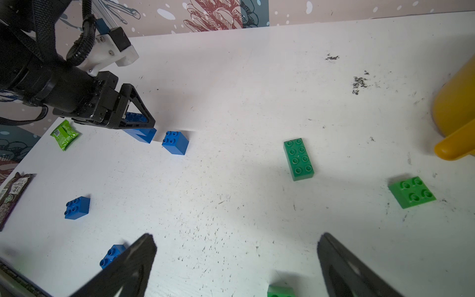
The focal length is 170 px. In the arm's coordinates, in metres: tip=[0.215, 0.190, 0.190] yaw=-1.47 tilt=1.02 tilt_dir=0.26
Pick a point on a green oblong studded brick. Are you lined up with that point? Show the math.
Green oblong studded brick: pixel (300, 166)
Spot straight below the gripper: (266, 249)
Offset right in the picture ≈ 0.066 m
Offset up in the picture ≈ 0.110 m
Picture right, in the arm's axes = (cos(yaw), sin(yaw)) = (cos(-1.47), sin(-1.47)) = (0.101, -0.995)
Picture up, in the arm's axes = (-sin(yaw), cos(yaw)) = (0.995, 0.101)
Move = offset right × picture right + offset up × picture up = 0.066 × (0.101, -0.995) + 0.110 × (0.995, 0.101) = (0.116, -0.055) m
Goal = tip + move = (0.215, 0.190) + (0.116, -0.055) = (0.331, 0.135) m
Length of the move = √(0.116² + (-0.055)²) = 0.128 m
Lined up (within 0.02 m)? 0.128 ≥ 0.02, so no
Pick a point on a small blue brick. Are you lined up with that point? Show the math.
Small blue brick: pixel (76, 206)
Spot straight below the gripper: (266, 249)
Offset right in the picture ≈ -0.363 m
Offset up in the picture ≈ 0.066 m
Picture right, in the arm's axes = (cos(yaw), sin(yaw)) = (cos(-1.47), sin(-1.47)) = (0.101, -0.995)
Picture up, in the arm's axes = (-sin(yaw), cos(yaw)) = (0.995, 0.101)
Move = offset right × picture right + offset up × picture up = -0.363 × (0.101, -0.995) + 0.066 × (0.995, 0.101) = (0.029, 0.368) m
Goal = tip + move = (0.215, 0.190) + (0.029, 0.368) = (0.244, 0.558) m
Length of the move = √(0.029² + 0.368²) = 0.369 m
Lined up (within 0.02 m)? 0.369 ≥ 0.02, so no
